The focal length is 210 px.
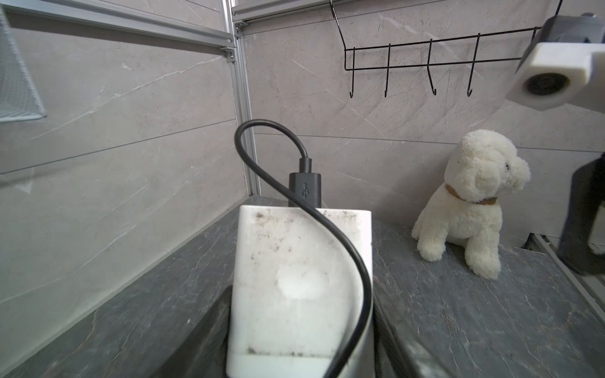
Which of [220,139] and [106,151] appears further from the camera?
[220,139]

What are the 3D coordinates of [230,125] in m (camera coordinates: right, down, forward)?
(-0.213, -0.149, 0.625)

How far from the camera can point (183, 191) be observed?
1.666ft

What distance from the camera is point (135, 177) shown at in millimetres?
413

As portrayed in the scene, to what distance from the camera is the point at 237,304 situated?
0.247 ft

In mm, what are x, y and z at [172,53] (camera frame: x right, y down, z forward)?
(-279, -252, 452)

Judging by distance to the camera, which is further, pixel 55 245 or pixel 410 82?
pixel 410 82

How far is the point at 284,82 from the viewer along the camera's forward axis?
0.580 meters

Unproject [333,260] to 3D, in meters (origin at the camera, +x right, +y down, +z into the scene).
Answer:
(0.012, 0.028, 0.078)

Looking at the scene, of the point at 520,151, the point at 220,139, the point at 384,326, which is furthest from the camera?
the point at 220,139

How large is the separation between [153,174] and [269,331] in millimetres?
481

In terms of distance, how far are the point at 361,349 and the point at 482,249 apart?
1.388 ft

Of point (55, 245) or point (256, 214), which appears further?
point (55, 245)

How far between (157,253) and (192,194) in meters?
0.141

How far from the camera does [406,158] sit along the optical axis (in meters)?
0.519

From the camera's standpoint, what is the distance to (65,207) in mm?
328

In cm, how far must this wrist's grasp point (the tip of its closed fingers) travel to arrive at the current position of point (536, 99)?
21.1

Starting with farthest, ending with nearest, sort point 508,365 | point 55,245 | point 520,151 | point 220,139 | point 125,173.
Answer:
point 220,139 > point 520,151 > point 125,173 > point 55,245 > point 508,365

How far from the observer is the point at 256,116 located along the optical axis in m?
0.655

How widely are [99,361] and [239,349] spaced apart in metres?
0.364

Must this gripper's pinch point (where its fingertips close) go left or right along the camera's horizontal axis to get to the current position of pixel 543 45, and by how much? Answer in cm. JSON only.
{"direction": "right", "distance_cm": 15.4}

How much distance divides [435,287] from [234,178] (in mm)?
558

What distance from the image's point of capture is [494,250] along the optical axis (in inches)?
14.48

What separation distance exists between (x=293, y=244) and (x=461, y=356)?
332 millimetres

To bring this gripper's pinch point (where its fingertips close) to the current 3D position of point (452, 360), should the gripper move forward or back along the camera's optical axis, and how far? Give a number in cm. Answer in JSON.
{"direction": "forward", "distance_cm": 16.7}

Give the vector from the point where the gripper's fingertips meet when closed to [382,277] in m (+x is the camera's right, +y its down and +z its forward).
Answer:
(0.143, 0.113, 0.283)

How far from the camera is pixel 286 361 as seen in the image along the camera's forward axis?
0.071m
